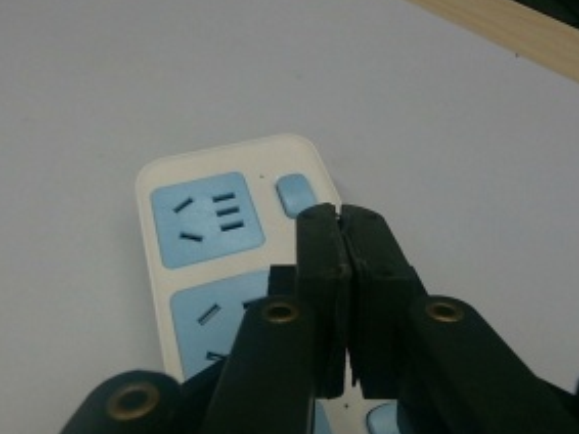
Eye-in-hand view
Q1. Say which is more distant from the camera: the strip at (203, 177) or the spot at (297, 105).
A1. the spot at (297, 105)

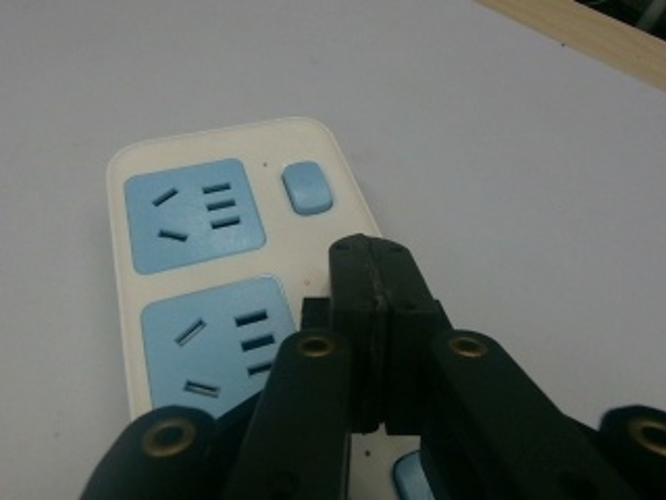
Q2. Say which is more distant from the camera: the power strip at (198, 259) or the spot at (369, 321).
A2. the power strip at (198, 259)

